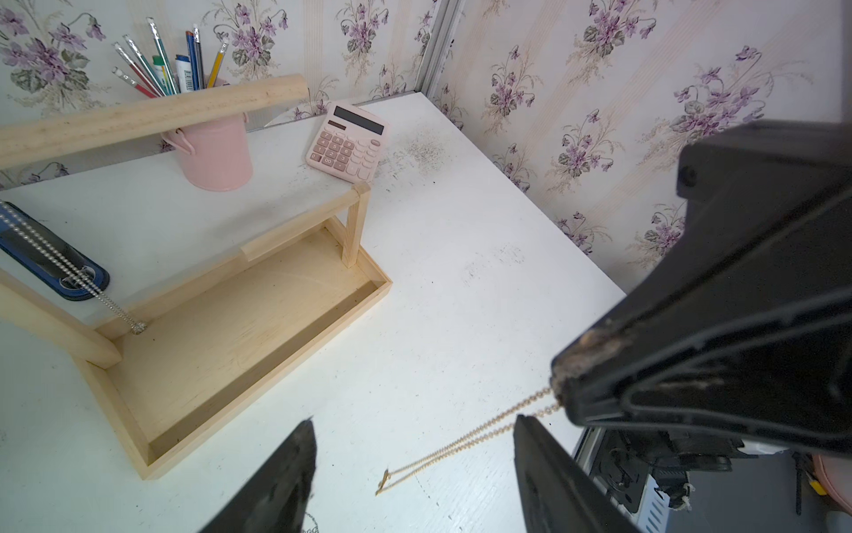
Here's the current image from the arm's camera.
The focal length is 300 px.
The left-right offset of the pink pen cup with respect to the end effector is 27.1 centimetres left.
Looking down the gripper's axis, the fingertips are behind the pink pen cup by 34.8 centimetres.
